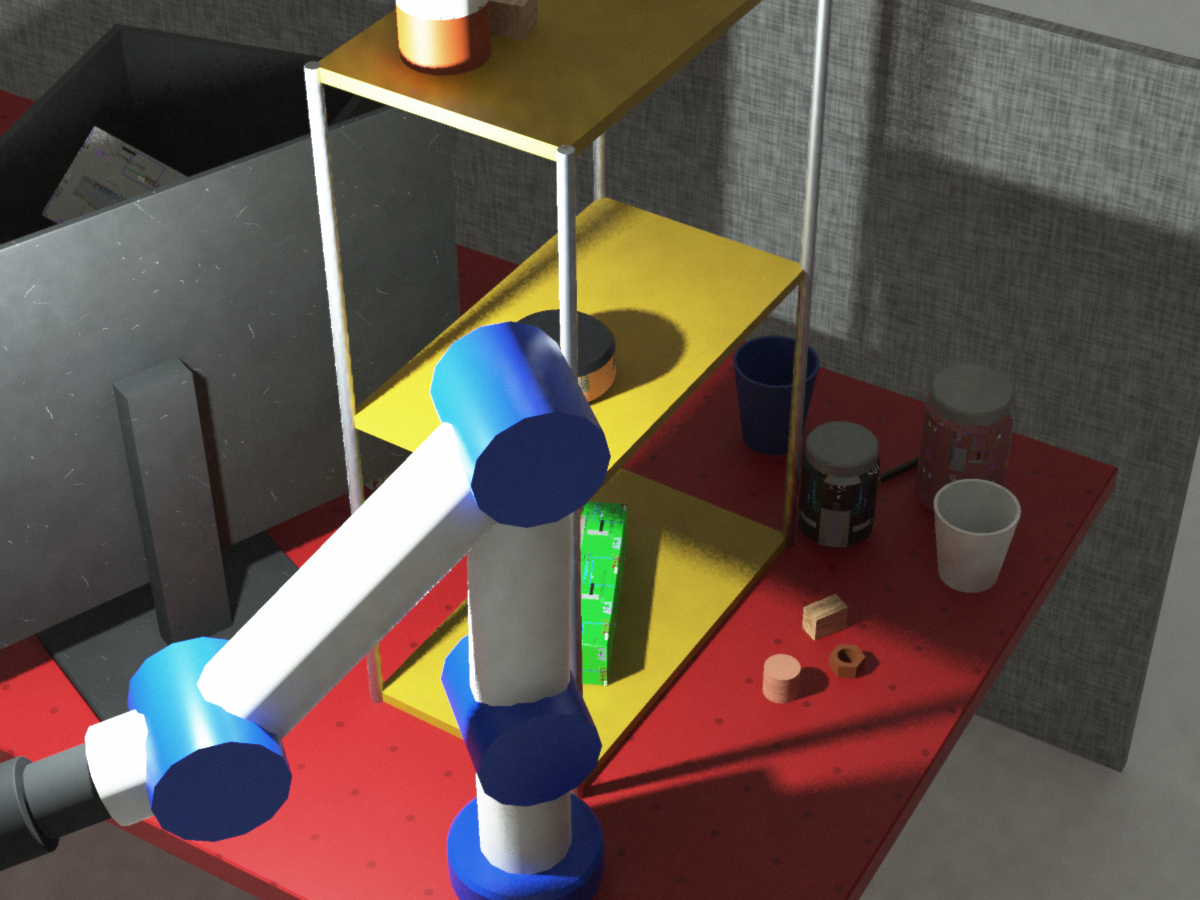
For the log: distance between the cylinder seen at [781, 678] and the nut seen at [849, 655]?
roughly 0.08 m
What's the distance from my viewpoint to the nut seen at [849, 655]?
roughly 1.79 m
How far is the cube seen at [513, 18] from where the picture was taken?
roughly 1.41 m
depth check: point [253, 496] vs point [29, 158], which is farther
point [29, 158]
What's the range from the camera to the box seen at [601, 584]?
roughly 1.79 m
I'm checking: the cylinder seen at [781, 678] further than 3.4 m from the camera? Yes or no?
no
From where this photo was taken, how far away is point [956, 587]?
roughly 1.86 m
Which one is deeper in the image, point [144, 666] or point [135, 640]?
point [135, 640]
